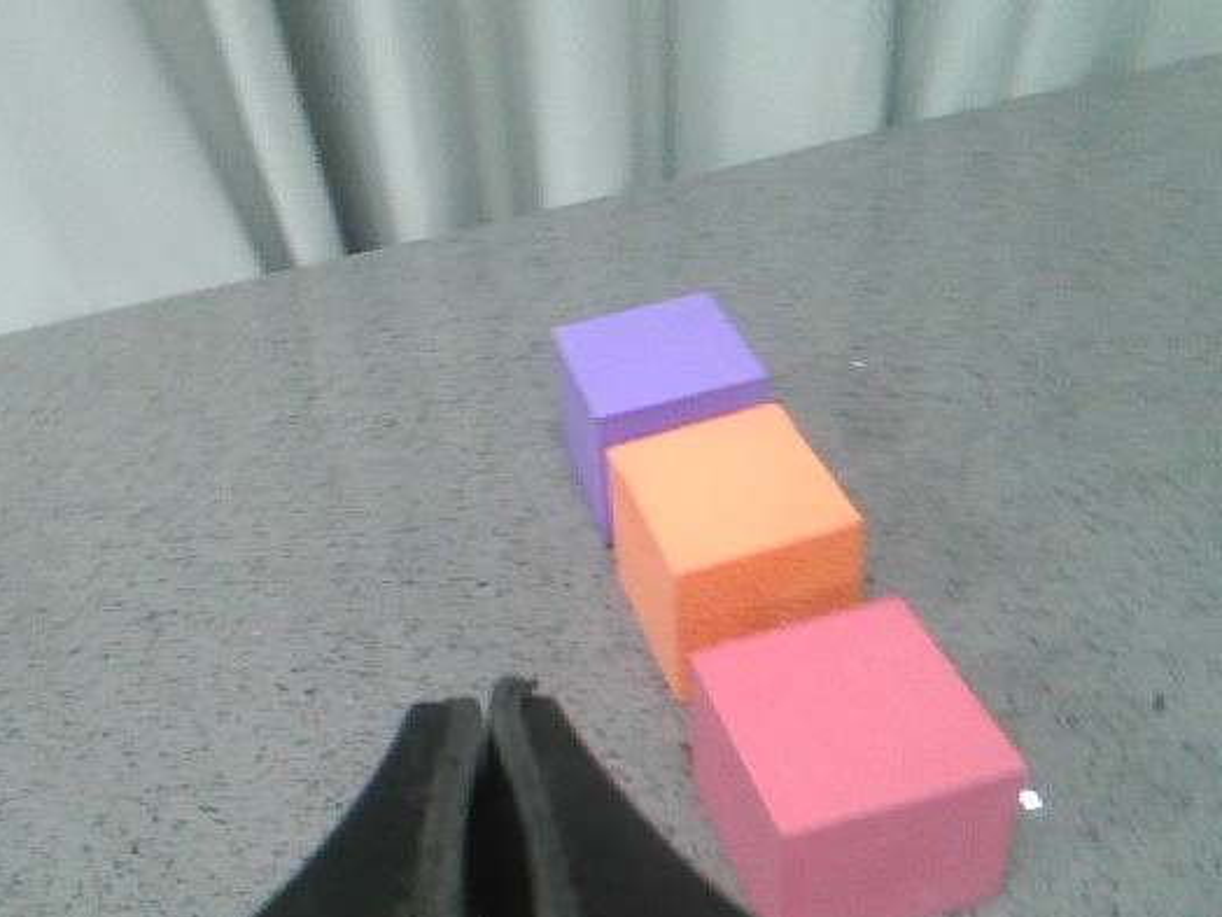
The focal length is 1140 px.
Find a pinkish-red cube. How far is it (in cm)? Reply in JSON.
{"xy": [861, 782], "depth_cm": 26.4}
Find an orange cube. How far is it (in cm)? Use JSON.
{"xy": [738, 530], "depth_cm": 33.3}
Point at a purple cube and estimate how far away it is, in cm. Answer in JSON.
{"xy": [654, 367], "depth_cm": 40.3}
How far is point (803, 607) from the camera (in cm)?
34.8
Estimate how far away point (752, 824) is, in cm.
28.3
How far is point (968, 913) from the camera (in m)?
0.298
